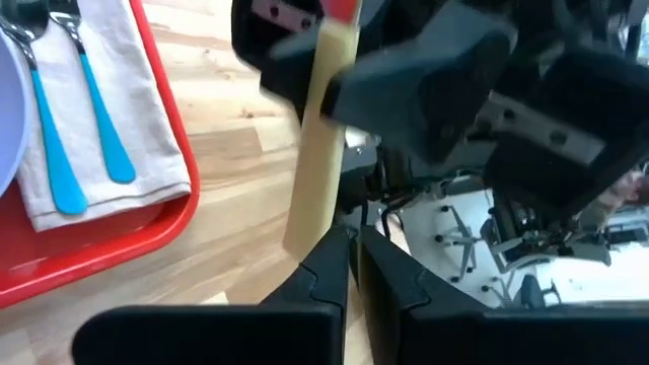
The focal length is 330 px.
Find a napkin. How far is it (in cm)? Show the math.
Position in the image: (120, 65)
Opposite edges: (57, 25), (113, 213)
Apparent size = sqrt((113 - 57)**2 + (213 - 25)**2) = 196 px
Physical size ~ 16.3 cm
Depth = focal length * physical size / apparent size = 330 * 16.3 / 196 = 27.4 cm
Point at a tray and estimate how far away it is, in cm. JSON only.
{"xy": [51, 258], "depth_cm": 23.1}
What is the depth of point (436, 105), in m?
0.127
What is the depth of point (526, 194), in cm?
14.4
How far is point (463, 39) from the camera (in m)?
0.114
